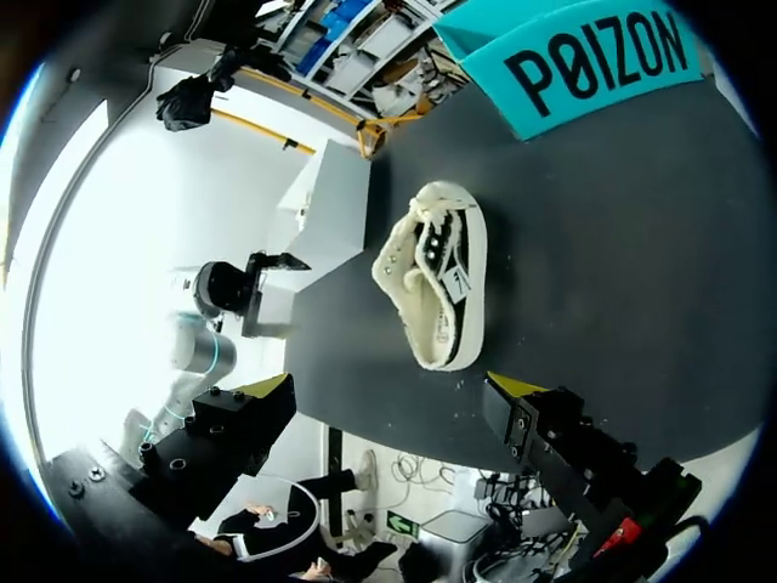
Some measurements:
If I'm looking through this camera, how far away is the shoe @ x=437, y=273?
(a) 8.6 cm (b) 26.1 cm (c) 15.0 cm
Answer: b
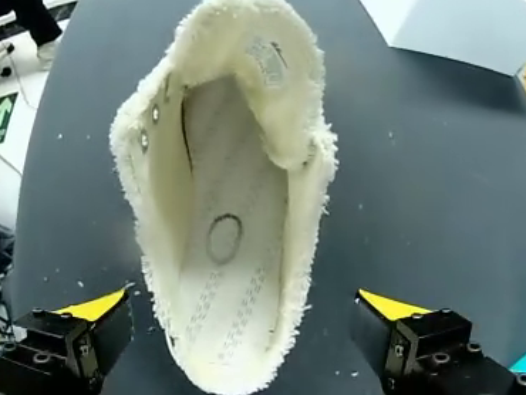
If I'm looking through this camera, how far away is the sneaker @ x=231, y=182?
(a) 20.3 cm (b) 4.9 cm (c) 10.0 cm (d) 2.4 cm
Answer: a
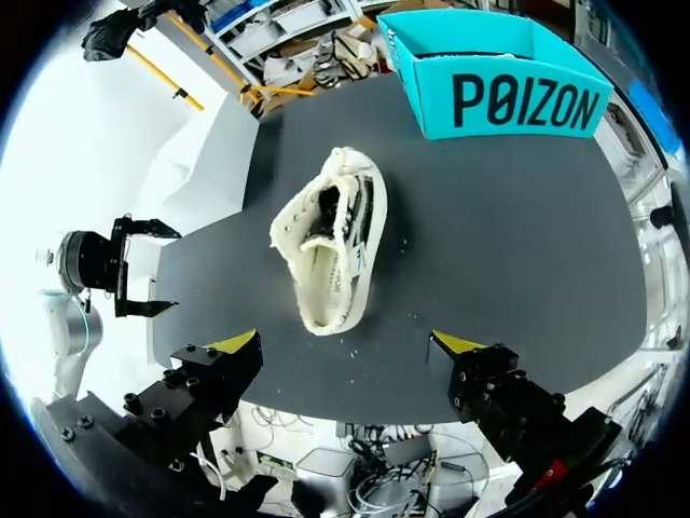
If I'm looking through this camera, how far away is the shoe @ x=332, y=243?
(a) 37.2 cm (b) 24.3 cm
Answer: b
